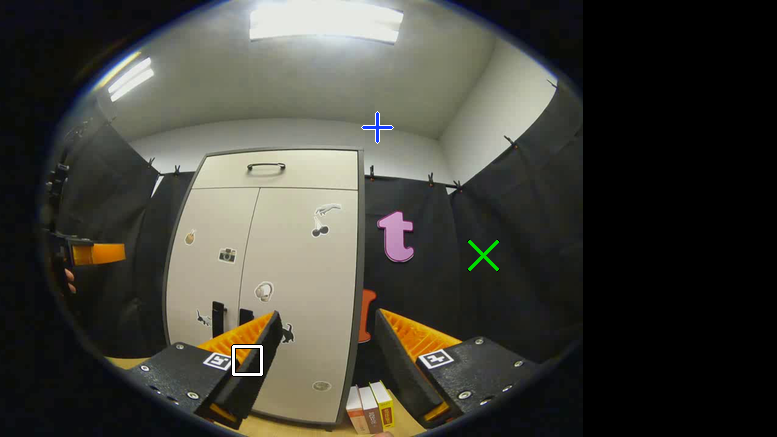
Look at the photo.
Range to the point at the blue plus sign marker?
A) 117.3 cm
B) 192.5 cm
B)

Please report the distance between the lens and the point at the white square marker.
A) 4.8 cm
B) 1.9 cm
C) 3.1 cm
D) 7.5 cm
D)

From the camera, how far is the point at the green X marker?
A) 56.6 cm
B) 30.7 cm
A)

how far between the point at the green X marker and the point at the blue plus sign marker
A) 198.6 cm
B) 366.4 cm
A)

